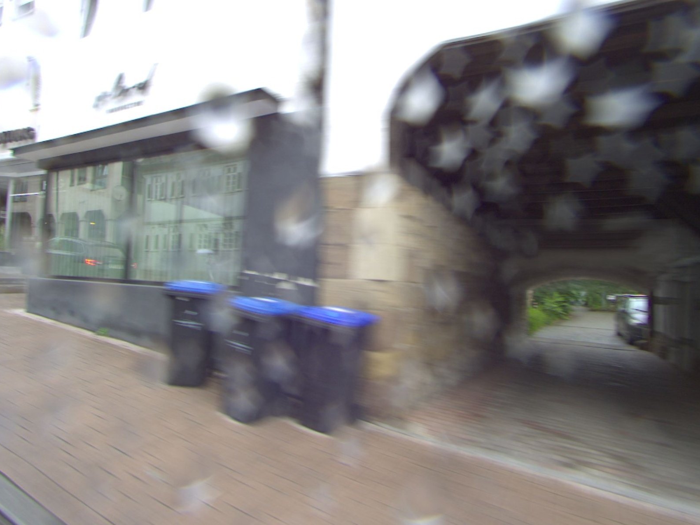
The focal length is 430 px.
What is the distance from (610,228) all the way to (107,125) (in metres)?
12.6

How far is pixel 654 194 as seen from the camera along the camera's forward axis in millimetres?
8365

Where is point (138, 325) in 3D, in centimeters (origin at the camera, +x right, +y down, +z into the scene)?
(-291, 83, 582)

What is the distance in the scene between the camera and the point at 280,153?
4.82 metres

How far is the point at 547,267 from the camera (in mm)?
22751

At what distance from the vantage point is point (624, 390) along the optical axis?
7.31 meters

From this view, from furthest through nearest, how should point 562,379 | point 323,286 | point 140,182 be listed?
point 562,379 > point 140,182 > point 323,286

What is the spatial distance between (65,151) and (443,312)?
20.6 ft

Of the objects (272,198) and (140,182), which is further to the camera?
(140,182)

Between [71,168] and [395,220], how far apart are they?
5729 mm

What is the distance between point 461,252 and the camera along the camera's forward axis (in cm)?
701

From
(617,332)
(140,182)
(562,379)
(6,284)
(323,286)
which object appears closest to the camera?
(323,286)

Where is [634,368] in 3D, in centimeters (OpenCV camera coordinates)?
(628, 226, 977)

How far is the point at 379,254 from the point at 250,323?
142 cm

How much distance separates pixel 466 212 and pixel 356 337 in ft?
20.4

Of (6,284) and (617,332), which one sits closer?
(6,284)

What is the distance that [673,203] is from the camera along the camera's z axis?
7.98 metres

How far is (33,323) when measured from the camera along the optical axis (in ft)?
21.0

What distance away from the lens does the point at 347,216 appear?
449 centimetres

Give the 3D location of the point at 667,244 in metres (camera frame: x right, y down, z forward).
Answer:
(8.27, -0.45, 11.63)

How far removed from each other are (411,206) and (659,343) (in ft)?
35.1

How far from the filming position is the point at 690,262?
9543mm

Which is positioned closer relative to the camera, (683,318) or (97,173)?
(97,173)
